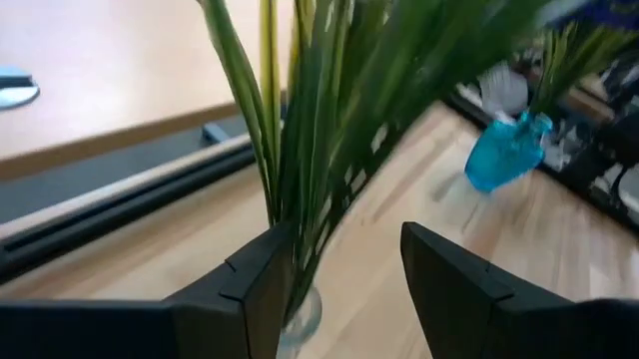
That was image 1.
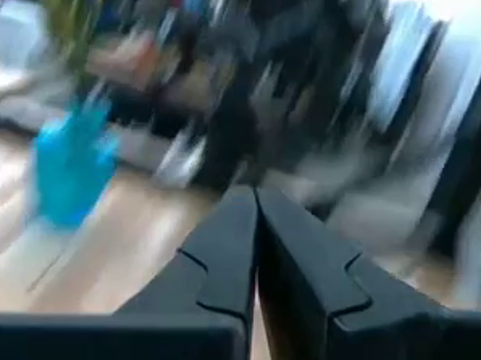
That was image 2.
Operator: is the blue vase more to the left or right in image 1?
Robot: right
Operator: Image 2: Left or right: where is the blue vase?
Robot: left
